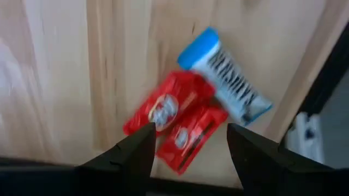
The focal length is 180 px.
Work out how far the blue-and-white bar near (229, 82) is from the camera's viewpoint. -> 5.3 inches
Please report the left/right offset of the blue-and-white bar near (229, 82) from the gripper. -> Right: 1.2 inches
